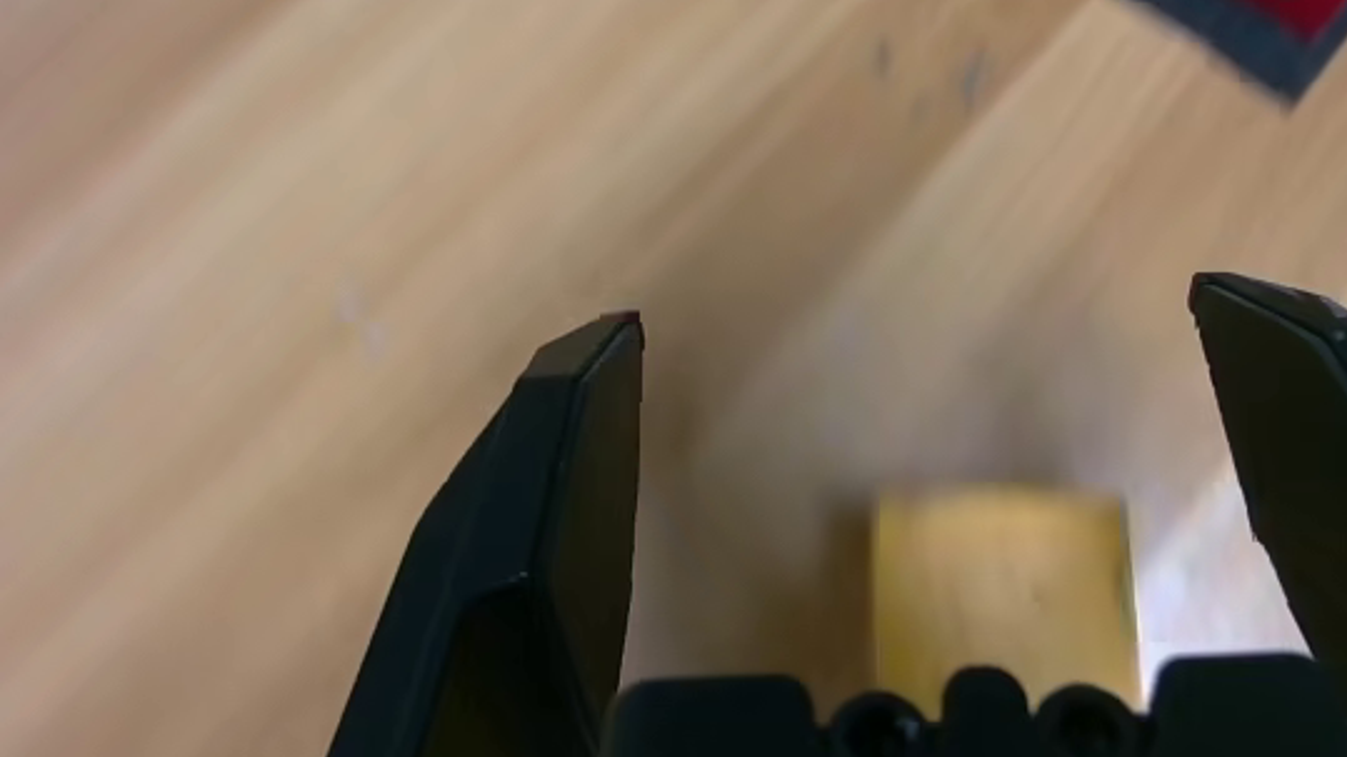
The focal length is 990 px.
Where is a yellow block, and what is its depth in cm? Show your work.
Position in the image: (1013, 580)
Edge pixels: (875, 609), (1129, 593)
Size in pixels = √((1129 − 875)² + (609 − 593)²) = 255 px
Real size ≈ 4.3 cm
Distance = focal length × real size ÷ size in pixels = 990 × 4.3 ÷ 255 = 16.7 cm
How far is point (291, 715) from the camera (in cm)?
16.8
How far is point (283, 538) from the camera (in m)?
0.179
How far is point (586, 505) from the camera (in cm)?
9.1
